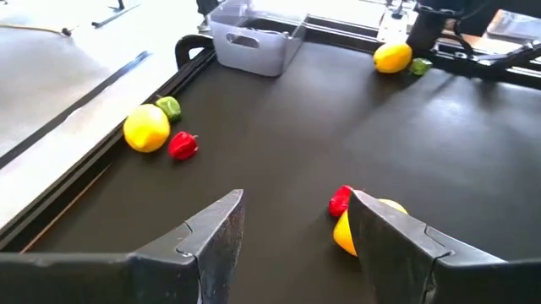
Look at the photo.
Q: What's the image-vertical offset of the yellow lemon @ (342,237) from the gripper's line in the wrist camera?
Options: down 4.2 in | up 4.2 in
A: down 4.2 in
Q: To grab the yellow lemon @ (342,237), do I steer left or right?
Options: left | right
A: right
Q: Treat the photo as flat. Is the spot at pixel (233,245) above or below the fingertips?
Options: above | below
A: below
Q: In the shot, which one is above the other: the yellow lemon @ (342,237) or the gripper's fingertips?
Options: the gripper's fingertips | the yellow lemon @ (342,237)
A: the gripper's fingertips
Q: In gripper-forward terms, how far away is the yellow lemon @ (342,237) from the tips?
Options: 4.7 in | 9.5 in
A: 4.7 in
